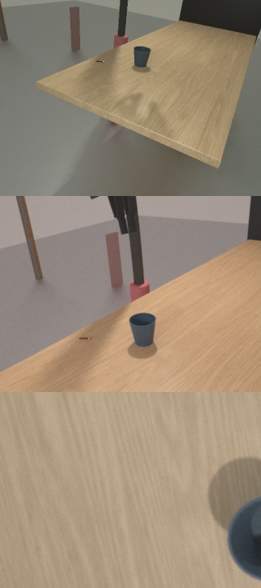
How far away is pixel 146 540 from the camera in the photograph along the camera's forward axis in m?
0.48

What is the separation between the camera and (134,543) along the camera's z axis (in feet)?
1.60

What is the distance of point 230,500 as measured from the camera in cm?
43.9

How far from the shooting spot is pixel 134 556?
49.0 centimetres

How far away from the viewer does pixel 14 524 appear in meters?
0.55

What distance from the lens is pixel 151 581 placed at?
1.592 ft

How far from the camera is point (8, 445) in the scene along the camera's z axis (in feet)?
1.78

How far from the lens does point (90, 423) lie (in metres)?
0.49
